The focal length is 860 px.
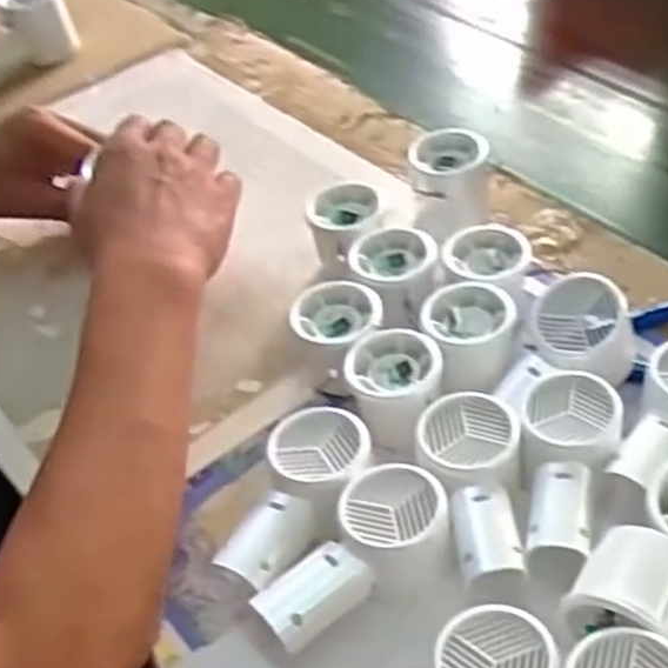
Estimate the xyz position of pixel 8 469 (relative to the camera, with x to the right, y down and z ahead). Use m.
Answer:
(-0.204, 0.089, 0.570)

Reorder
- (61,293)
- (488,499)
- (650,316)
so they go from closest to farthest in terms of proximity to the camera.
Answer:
(488,499) < (650,316) < (61,293)

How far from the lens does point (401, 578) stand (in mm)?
437

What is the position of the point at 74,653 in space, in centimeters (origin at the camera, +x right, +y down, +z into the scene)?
(-12.2, 15.1, 40.4)

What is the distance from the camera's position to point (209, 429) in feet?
1.86

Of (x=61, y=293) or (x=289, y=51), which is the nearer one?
(x=61, y=293)

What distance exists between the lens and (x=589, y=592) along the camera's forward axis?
0.39 metres

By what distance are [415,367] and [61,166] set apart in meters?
0.35

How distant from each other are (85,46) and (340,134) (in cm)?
32.7

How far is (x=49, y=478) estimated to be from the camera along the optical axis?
1.505 ft

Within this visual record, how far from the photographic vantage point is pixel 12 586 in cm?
41.8

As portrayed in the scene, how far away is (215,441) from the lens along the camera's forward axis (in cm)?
56.1

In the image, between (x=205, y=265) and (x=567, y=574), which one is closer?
(x=567, y=574)

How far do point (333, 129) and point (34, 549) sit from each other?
0.50 meters

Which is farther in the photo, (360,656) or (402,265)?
(402,265)

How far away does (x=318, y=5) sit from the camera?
1.02 metres

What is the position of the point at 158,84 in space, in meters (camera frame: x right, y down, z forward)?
(-0.161, -0.227, 0.903)

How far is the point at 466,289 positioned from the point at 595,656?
259mm

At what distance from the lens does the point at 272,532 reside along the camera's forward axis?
454 millimetres

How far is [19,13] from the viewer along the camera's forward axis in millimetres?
943

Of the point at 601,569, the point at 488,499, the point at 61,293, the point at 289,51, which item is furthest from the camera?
the point at 289,51

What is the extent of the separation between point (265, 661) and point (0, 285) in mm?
405

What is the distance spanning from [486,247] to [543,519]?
222mm
